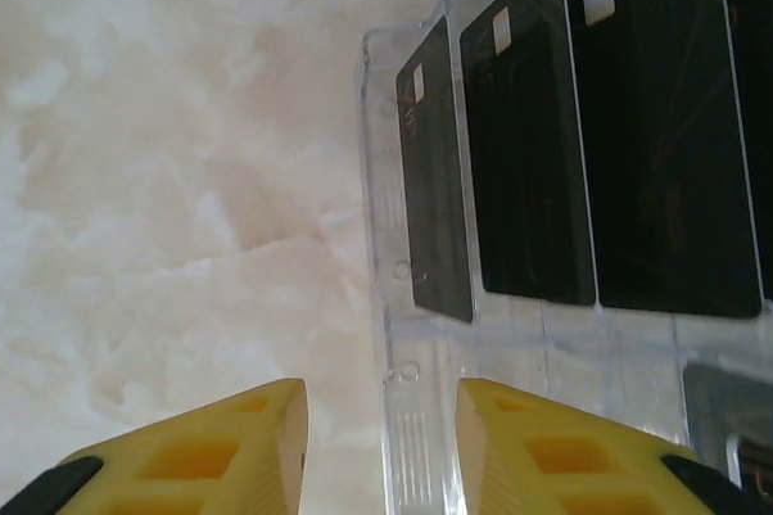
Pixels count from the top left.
(1) Figure out whether the dark glossy card located at (516, 53) lies left or right of the hand.
Solution: Right
(2) How far should the fingers shift up or down, in the wrist frame, to be in line with the dark glossy card located at (516, 53)? No need to be exact.
Solution: 0.05 meters up
